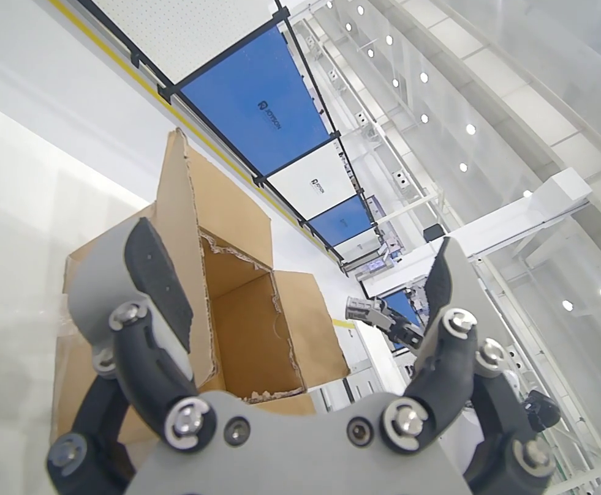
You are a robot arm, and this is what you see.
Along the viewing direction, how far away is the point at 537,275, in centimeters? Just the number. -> 818.2
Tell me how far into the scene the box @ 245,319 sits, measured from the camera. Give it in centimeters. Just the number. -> 57.8
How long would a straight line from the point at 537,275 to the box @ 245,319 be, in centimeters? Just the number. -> 1026.6
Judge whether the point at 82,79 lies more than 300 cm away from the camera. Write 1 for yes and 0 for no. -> 0
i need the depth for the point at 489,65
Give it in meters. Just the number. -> 7.054
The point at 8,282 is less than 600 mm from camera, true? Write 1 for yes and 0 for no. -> 1
